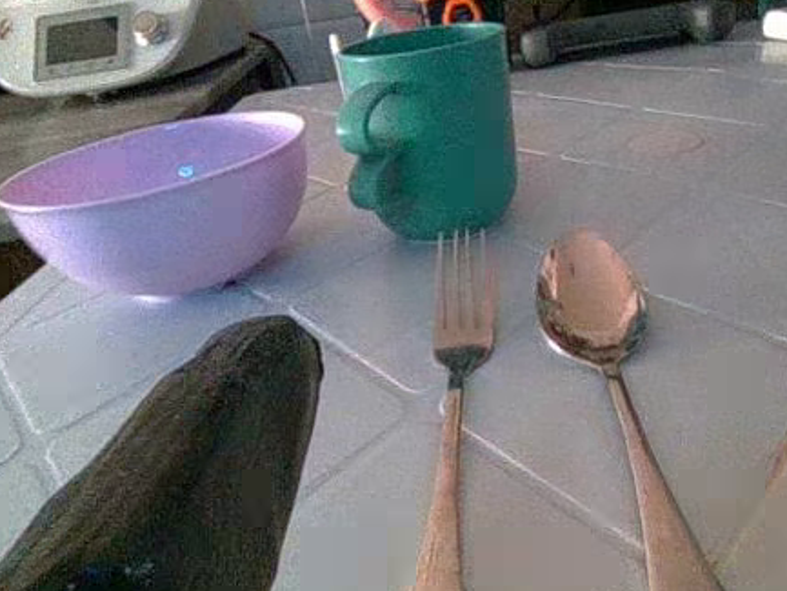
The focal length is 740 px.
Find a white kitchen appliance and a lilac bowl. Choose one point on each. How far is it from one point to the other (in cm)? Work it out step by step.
White kitchen appliance: at (160, 15), depth ~ 82.2 cm
Lilac bowl: at (166, 210), depth ~ 29.1 cm
Offset across the image ~ 37.2 cm
Depth offset = 82.2 - 29.1 = 53.1 cm
Straight-line distance = sqrt(offset across the image**2 + depth offset**2) = sqrt(37.2**2 + 53.1**2) = 64.8 cm
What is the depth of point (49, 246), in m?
0.30
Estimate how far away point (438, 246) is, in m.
0.35
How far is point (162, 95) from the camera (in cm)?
82.2
